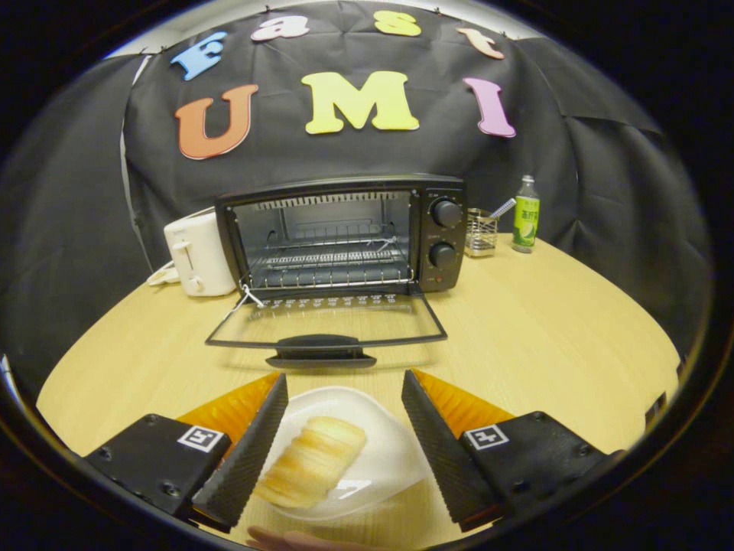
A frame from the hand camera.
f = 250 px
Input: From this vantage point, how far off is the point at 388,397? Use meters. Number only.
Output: 0.201
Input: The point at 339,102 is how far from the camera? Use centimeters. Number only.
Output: 56.7
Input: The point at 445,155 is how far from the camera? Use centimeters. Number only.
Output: 64.8
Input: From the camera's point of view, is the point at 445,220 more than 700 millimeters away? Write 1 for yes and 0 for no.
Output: 0
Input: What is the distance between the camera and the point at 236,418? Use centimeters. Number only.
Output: 7.9
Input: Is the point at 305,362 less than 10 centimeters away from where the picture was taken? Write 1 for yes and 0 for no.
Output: 0
